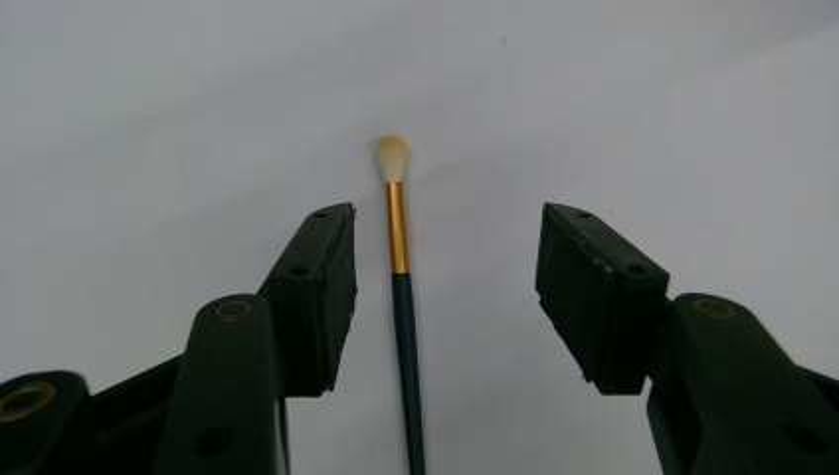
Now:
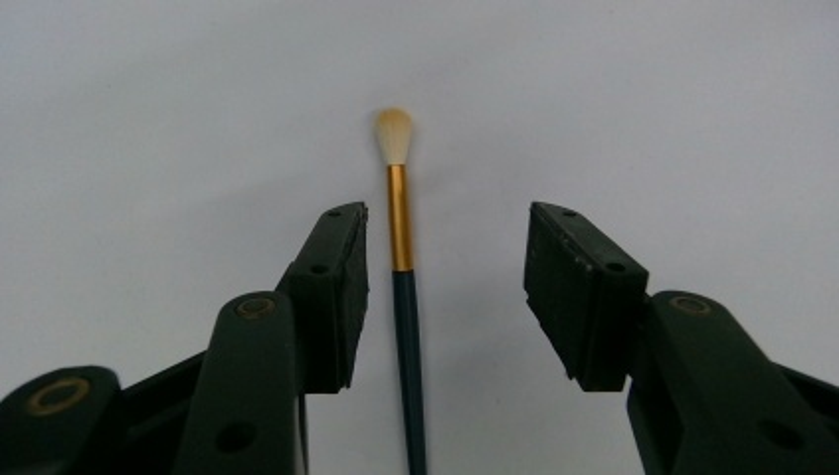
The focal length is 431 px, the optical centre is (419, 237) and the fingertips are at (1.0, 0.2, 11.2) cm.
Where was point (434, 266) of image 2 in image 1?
[430, 268]
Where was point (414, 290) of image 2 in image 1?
[411, 291]
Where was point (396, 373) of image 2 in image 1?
[395, 368]
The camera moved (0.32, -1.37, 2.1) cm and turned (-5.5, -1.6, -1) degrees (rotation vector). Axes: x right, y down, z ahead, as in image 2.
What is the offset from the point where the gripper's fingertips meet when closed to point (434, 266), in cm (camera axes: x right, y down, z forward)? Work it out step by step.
In image 1: (430, 268)
Lens distortion: small
Without the rotation = (430, 268) rotated by (5.5, 1.6, 1) degrees = (442, 227)
Disparity in y = 227 - 266 = -39 px
Pixels from centre = 227 - 237 = -10 px
Depth = (focal length * move down - pixels from centre * move ahead) / disparity = (431 * (-1.37) - (-10) * 2.1) / (-39) = (-590.47 - (-21)) / (-39) = -569.47 / (-39) = 14.6 cm
Right of the camera = (x - centre x) * depth / focal length = (434 - 419) * 14.6 / 431 = 0.5 cm
Down from the camera = (y - centre y) * depth / focal length = (266 - 237) * 14.6 / 431 = 1.0 cm
Offset = (right, down, depth) - fingertips = (0.5, 1.0, 14.6) - (1.0, 0.2, 11.2) = (-0.5, 0.8, 3.4) cm
Between the fingers? no
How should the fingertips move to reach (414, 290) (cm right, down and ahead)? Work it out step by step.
In image 1: (411, 291)
Lens distortion: small
Without the rotation = (411, 291) rotated by (5.5, 1.6, 1) degrees = (422, 249)
Disparity in y = 249 - 290 = -41 px
Pixels from centre = 249 - 237 = 12 px
Depth = (focal length * move down - pixels from centre * move ahead) / disparity = (431 * (-1.37) - 12 * 2.1) / (-41) = (-590.47 - 25.2) / (-41) = -615.67 / (-41) = 15.0 cm
Right of the camera = (x - centre x) * depth / focal length = (414 - 419) * 15.0 / 431 = -0.2 cm
Down from the camera = (y - centre y) * depth / focal length = (290 - 237) * 15.0 / 431 = 1.8 cm
Offset = (right, down, depth) - fingertips = (-0.2, 1.8, 15.0) - (1.0, 0.2, 11.2) = (-1.2, 1.6, 3.8) cm
Between the fingers? no
